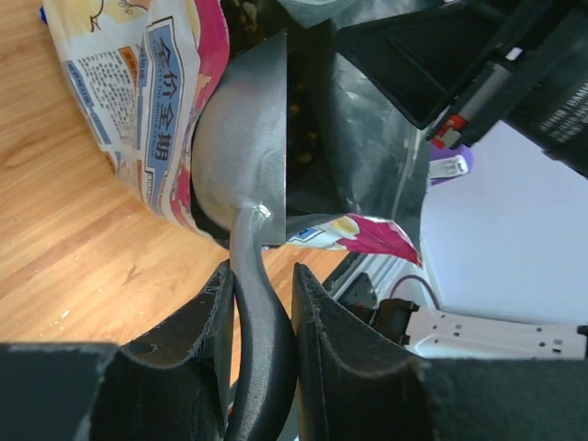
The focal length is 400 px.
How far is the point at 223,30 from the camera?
6.37 inches

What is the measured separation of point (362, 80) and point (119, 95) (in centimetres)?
17.1

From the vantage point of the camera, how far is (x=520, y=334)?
18.12 inches

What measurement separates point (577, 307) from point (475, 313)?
197 millimetres

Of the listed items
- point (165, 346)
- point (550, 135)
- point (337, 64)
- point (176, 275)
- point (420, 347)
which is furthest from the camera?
point (420, 347)

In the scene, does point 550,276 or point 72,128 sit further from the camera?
point 550,276

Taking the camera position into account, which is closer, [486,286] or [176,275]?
[176,275]

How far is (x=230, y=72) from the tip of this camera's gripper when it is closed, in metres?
0.09

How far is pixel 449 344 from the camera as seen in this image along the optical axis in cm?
50.4

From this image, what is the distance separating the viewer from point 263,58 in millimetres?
171

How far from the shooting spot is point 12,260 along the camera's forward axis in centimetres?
34.2

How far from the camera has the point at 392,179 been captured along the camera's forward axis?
0.886 feet

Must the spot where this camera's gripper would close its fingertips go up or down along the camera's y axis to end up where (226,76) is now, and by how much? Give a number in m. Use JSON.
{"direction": "up", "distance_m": 0.082}

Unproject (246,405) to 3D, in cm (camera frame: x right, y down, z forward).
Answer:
(-1.1, 4.4, 9.4)

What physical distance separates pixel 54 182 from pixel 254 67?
0.963 feet

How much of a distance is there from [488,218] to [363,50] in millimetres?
629

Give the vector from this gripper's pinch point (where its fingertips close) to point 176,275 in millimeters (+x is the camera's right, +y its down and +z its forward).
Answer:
(-128, 46, 312)

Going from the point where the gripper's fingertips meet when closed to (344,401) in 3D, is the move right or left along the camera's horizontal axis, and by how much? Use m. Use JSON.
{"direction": "right", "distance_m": 0.018}

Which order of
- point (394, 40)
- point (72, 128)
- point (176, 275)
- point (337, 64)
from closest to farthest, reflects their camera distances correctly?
point (394, 40) < point (337, 64) < point (72, 128) < point (176, 275)

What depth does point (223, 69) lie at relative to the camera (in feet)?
0.56

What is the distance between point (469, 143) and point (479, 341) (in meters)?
0.35

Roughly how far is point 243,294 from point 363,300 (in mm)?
624

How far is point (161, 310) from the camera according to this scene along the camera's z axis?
0.45 m

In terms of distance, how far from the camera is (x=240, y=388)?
99 millimetres

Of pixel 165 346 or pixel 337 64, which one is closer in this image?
pixel 165 346

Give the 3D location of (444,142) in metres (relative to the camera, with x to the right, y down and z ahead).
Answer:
(0.079, -0.041, 0.216)

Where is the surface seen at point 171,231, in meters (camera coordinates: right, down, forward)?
(-0.144, 0.012, 0.457)
